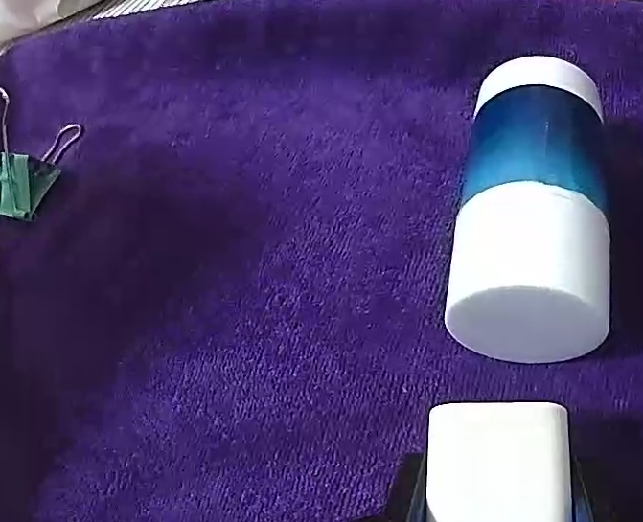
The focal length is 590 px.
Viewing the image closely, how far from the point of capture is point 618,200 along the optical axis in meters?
0.147

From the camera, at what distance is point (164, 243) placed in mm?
192

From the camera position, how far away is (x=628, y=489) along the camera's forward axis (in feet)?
0.347

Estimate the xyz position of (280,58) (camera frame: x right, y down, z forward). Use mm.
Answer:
(-19, -75, 214)

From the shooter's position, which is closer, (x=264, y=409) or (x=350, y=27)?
(x=264, y=409)

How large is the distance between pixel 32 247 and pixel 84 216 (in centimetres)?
2.7

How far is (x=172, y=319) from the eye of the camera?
0.567 ft

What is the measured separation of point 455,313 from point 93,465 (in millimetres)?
112

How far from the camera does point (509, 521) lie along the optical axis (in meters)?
0.092

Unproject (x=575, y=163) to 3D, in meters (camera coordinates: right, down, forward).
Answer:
(0.055, -0.023, 0.120)

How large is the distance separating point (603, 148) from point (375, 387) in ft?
0.264

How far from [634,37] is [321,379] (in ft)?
0.438

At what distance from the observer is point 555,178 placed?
0.386 ft

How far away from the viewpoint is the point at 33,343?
7.42 inches

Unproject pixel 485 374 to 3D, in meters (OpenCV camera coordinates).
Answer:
(0.038, 0.027, 0.132)

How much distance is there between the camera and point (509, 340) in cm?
12.2

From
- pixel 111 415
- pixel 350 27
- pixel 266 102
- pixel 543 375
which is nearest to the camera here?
pixel 543 375

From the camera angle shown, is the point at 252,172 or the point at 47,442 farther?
the point at 252,172

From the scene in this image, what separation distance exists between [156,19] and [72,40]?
0.056 m

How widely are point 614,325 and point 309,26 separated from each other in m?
0.147

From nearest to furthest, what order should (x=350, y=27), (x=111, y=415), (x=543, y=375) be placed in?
(x=543, y=375) < (x=111, y=415) < (x=350, y=27)

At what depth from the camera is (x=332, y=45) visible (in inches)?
7.96

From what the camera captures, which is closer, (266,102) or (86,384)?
(86,384)
